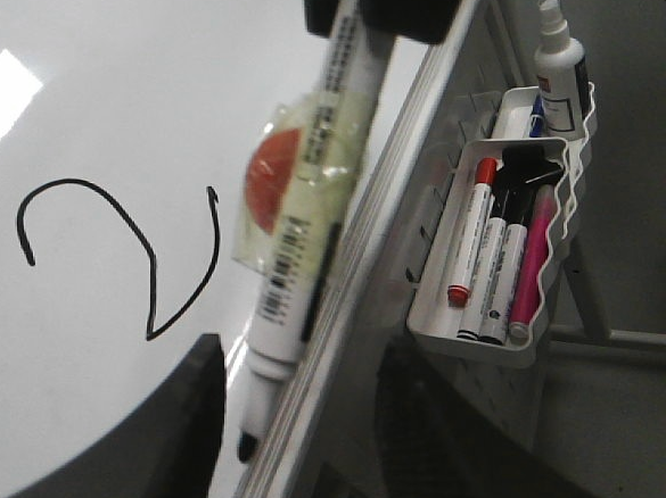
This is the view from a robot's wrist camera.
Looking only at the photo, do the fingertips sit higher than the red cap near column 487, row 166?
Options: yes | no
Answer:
no
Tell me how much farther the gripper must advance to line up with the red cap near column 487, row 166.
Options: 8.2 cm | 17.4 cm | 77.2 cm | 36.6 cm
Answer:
36.6 cm
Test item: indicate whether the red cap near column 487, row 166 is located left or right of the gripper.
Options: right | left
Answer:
right
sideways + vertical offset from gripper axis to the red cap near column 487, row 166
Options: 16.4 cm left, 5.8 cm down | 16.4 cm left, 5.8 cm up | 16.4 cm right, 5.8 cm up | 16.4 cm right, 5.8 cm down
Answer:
16.4 cm right, 5.8 cm down
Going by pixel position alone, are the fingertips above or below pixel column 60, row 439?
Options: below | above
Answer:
above
